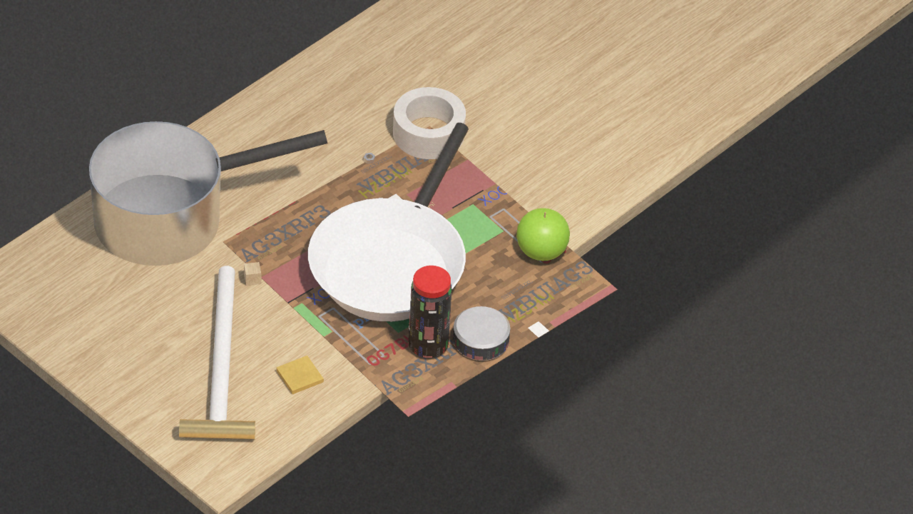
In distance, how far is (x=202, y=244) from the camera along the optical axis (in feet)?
17.009

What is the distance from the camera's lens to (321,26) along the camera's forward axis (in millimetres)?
6636

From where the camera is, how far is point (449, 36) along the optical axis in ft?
18.203

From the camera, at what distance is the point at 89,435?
232.24 inches

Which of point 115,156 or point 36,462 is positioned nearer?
point 115,156

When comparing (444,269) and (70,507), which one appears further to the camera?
(70,507)

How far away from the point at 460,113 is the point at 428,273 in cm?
45.5

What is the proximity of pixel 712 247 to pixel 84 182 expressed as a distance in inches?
46.31

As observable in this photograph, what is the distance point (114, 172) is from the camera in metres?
5.252

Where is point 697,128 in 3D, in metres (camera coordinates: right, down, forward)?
(0.387, -0.207, 5.426)

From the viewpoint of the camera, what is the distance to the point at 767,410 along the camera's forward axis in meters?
6.005

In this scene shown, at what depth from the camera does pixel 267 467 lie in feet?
16.096

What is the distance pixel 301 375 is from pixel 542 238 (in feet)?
1.434

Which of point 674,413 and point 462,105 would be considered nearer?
point 462,105

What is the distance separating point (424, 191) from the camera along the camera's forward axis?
5232 mm

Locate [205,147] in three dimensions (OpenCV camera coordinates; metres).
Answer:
(-0.387, -0.169, 5.209)

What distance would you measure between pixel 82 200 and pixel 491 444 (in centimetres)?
101.5
